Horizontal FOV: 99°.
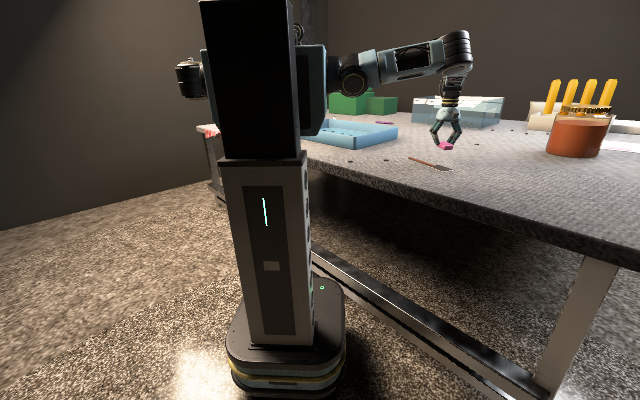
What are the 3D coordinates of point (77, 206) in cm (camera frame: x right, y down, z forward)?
(-228.6, 6.1, 258.8)

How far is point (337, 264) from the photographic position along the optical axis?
1364mm

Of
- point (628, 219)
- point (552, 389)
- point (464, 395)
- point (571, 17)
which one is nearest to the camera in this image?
point (628, 219)

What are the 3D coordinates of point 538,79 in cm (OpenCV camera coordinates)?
(185.9, -102.5, 233.5)

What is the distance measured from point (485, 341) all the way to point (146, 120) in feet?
10.639

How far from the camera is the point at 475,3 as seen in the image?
2511mm

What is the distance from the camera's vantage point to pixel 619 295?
143.7 cm

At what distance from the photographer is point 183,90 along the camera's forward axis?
2.635 ft

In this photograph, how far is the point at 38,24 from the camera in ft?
6.946

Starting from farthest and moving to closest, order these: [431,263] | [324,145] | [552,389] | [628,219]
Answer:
[431,263] > [324,145] > [552,389] > [628,219]

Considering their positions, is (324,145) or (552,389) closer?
(552,389)

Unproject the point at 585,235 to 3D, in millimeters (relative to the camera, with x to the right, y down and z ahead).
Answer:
(592, 79, 612)

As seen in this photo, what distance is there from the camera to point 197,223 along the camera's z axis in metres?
2.320

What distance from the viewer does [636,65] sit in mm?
1923

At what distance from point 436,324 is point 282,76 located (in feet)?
3.239

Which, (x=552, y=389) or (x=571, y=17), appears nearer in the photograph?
(x=552, y=389)

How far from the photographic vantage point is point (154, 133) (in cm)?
283.2

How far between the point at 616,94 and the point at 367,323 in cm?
250.1

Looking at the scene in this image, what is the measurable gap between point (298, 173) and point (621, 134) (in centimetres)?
195.0

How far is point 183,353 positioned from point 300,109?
1169 millimetres

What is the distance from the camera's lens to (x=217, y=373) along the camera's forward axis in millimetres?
1121

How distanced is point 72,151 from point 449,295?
10.538 ft

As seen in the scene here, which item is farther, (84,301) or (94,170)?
(94,170)
